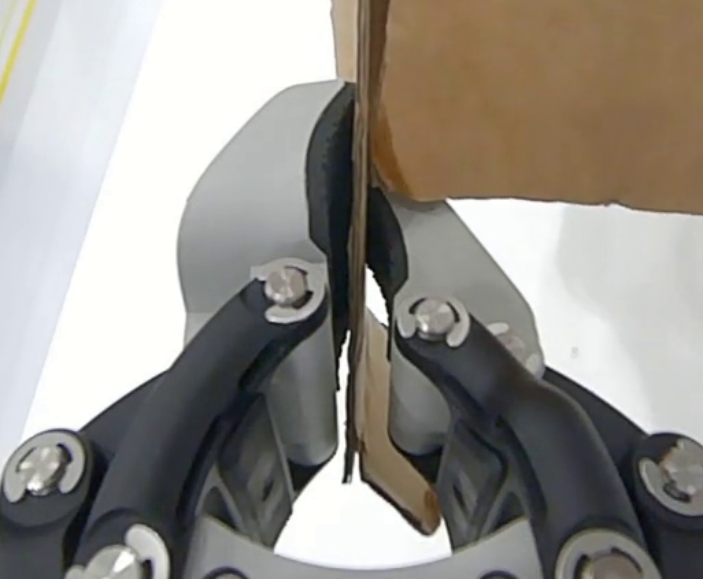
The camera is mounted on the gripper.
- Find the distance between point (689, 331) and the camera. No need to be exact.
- 0.25 m
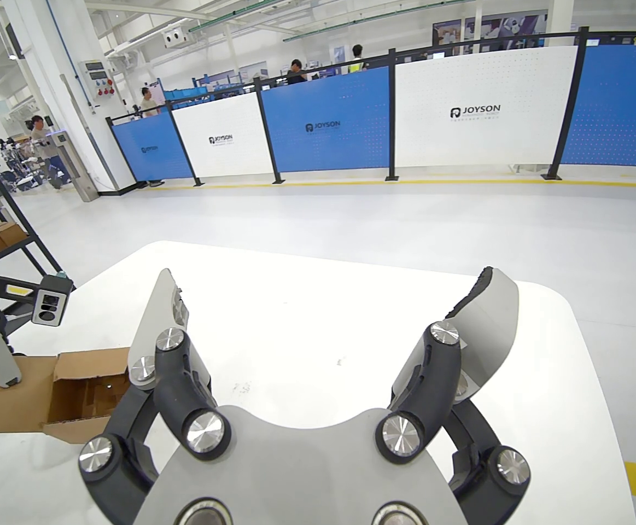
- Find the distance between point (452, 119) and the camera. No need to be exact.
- 2.28 m
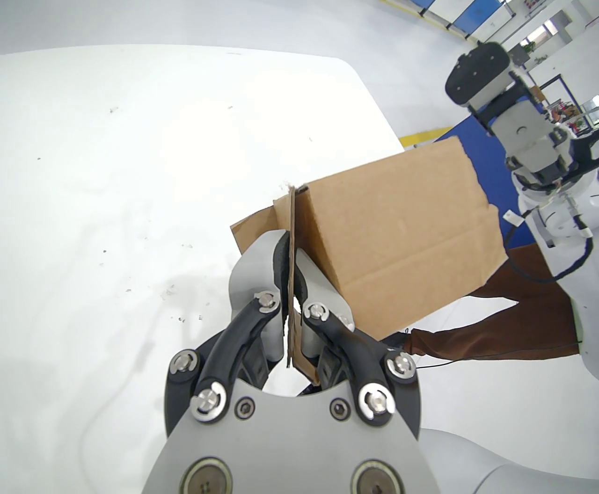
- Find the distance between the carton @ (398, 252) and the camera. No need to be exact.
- 0.10 m
